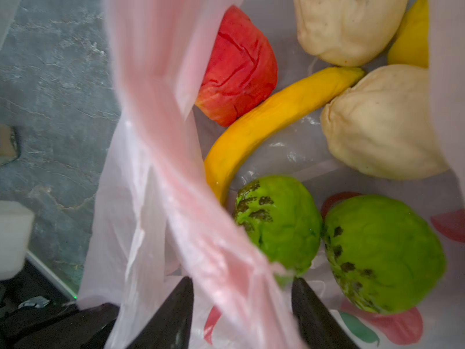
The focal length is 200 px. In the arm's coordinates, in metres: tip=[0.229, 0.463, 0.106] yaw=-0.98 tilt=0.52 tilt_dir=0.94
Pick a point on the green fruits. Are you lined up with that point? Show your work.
Green fruits: pixel (278, 223)
Spot straight below the gripper: (261, 232)
Offset right in the picture ≈ 0.016 m
Offset up in the picture ≈ 0.022 m
Picture right, in the arm's axes = (cos(yaw), sin(yaw)) = (cos(-0.98), sin(-0.98)) = (0.557, -0.830)
Picture up, in the arm's axes = (-sin(yaw), cos(yaw)) = (0.830, 0.557)
Move = offset right × picture right + offset up × picture up = 0.016 × (0.557, -0.830) + 0.022 × (0.830, 0.557) = (0.027, -0.001) m
New position = tip + move = (0.229, 0.463) + (0.027, -0.001) = (0.256, 0.462) m
Distance to move = √(0.027² + (-0.001)²) = 0.027 m
Lined up (within 0.02 m)? 0.027 ≥ 0.02, so no
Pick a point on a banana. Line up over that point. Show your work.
Banana: pixel (278, 115)
Spot straight below the gripper: (261, 232)
Offset right in the picture ≈ 0.016 m
Offset up in the picture ≈ 0.096 m
Picture right, in the arm's axes = (cos(yaw), sin(yaw)) = (cos(-0.98), sin(-0.98)) = (0.557, -0.830)
Picture up, in the arm's axes = (-sin(yaw), cos(yaw)) = (0.830, 0.557)
Move = offset right × picture right + offset up × picture up = 0.016 × (0.557, -0.830) + 0.096 × (0.830, 0.557) = (0.089, 0.040) m
New position = tip + move = (0.229, 0.463) + (0.089, 0.040) = (0.318, 0.503) m
Distance to move = √(0.089² + 0.040²) = 0.098 m
Lined up before moving (within 0.02 m)? 0.098 ≥ 0.02, so no
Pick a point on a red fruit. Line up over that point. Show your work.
Red fruit: pixel (239, 69)
Spot straight below the gripper: (261, 232)
Offset right in the picture ≈ -0.009 m
Offset up in the picture ≈ 0.118 m
Picture right, in the arm's axes = (cos(yaw), sin(yaw)) = (cos(-0.98), sin(-0.98)) = (0.557, -0.830)
Picture up, in the arm's axes = (-sin(yaw), cos(yaw)) = (0.830, 0.557)
Move = offset right × picture right + offset up × picture up = -0.009 × (0.557, -0.830) + 0.118 × (0.830, 0.557) = (0.093, 0.073) m
New position = tip + move = (0.229, 0.463) + (0.093, 0.073) = (0.322, 0.536) m
Distance to move = √(0.093² + 0.073²) = 0.118 m
Lined up before moving (within 0.02 m)? 0.118 ≥ 0.02, so no
